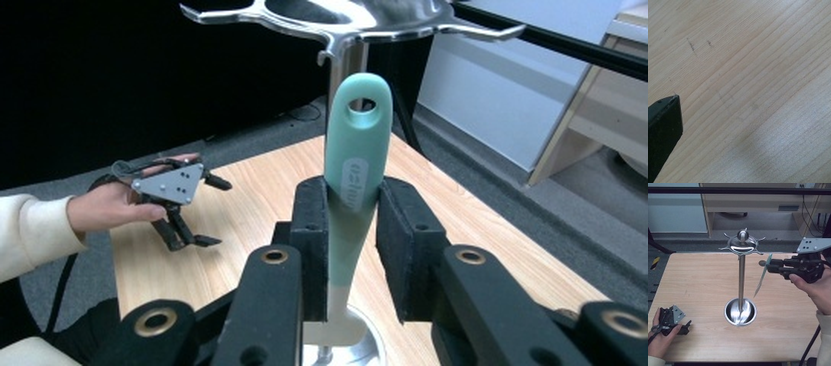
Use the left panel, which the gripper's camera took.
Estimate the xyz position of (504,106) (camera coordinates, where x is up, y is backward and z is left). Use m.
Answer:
(0.353, -1.517, -0.834)

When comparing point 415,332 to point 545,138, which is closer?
point 415,332

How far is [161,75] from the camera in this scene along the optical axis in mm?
1385

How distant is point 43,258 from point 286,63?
4.791ft

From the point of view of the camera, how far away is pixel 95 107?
132.2cm

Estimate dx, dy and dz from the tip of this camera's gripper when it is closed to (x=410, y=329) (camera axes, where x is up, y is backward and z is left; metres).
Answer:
(-0.185, -0.317, -0.104)

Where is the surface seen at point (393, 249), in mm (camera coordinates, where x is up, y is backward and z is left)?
(-18, -87, -18)

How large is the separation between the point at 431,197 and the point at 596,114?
1.08m

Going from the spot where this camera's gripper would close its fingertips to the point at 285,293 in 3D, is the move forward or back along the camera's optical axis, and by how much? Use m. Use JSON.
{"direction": "back", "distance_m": 0.054}

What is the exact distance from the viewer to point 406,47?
1466 mm

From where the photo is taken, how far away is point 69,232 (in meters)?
0.42

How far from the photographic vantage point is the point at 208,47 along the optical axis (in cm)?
142.1

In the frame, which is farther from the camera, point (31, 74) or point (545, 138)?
point (545, 138)

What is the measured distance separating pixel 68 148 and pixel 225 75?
72.3cm

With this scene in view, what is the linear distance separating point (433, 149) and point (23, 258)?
170.0 centimetres

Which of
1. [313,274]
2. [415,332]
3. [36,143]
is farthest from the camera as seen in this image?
[36,143]

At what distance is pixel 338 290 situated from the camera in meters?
0.17

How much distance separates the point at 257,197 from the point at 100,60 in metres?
1.06

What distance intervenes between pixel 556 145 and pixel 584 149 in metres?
0.38

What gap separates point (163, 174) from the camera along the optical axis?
40.1 centimetres

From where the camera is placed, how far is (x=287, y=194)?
24.17 inches

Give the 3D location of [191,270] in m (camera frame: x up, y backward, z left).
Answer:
(-0.131, -0.491, 0.195)

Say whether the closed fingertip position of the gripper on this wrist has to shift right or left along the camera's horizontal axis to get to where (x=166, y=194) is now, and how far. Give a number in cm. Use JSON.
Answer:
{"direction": "left", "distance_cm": 19.5}

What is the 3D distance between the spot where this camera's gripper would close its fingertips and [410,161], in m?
0.61

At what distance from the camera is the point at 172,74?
1.41 metres

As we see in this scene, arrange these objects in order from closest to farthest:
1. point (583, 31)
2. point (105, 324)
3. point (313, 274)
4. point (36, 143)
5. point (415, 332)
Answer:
point (313, 274), point (415, 332), point (105, 324), point (583, 31), point (36, 143)
